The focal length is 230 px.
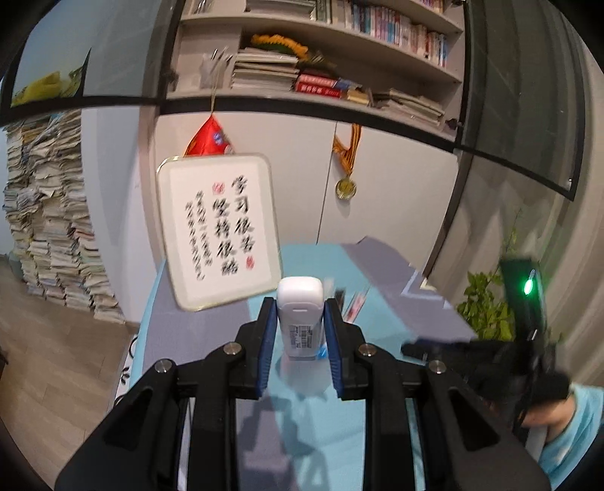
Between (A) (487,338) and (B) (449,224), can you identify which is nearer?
(A) (487,338)

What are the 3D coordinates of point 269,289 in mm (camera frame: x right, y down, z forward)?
(-59, 76, 401)

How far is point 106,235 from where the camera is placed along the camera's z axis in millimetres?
539

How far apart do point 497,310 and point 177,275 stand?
0.867m

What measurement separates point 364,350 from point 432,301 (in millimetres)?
439

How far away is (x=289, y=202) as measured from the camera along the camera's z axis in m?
0.684

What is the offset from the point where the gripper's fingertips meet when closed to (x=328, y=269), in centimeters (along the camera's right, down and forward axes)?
(5.5, 1.5, 35.9)

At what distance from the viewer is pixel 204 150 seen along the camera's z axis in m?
0.469

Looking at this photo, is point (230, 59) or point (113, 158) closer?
point (113, 158)

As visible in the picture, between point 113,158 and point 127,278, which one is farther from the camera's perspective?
point 127,278

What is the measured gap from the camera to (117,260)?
1.937 feet

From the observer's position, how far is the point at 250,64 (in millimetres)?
504

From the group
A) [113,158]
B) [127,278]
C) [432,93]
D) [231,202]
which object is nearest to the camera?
[231,202]

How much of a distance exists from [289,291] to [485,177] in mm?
961

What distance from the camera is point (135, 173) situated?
1.574 ft

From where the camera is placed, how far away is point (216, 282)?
35.0 centimetres

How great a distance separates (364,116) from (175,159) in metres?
0.558

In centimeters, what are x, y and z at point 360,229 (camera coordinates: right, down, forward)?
(19.8, -5.8, 78.2)

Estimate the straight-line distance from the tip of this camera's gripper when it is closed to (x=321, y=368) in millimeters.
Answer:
121

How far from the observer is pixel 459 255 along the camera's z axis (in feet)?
2.769

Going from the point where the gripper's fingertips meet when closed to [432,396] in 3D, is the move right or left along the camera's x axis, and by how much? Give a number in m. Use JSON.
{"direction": "right", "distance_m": 0.039}

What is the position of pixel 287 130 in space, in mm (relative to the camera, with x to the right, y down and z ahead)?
(-44, -317, 574)

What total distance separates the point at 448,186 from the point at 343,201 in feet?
1.510

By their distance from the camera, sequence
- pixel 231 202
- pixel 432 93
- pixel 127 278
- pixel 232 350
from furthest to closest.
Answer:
pixel 432 93
pixel 127 278
pixel 231 202
pixel 232 350

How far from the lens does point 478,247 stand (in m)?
0.727

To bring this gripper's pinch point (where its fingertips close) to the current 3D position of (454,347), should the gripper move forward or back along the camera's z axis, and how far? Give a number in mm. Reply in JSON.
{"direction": "forward", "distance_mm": 49}

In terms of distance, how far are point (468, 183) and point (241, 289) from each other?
3.085 ft
